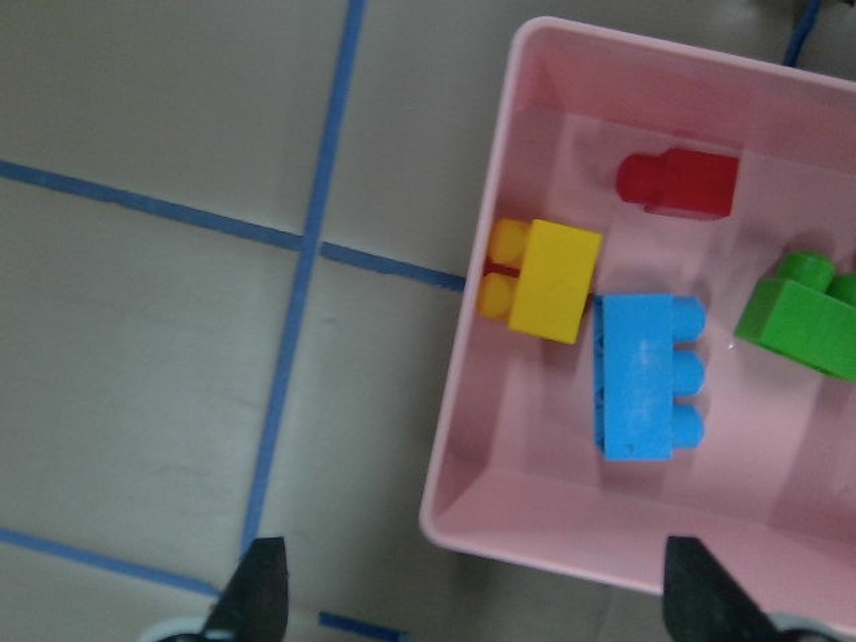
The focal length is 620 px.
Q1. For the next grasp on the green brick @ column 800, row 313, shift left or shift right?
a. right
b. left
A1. a

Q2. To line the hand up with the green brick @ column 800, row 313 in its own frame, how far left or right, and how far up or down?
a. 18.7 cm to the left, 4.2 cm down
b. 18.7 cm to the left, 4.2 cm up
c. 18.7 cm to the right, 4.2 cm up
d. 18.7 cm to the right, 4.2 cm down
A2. c

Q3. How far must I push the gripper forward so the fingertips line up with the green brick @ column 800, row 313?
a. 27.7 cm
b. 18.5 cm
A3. b

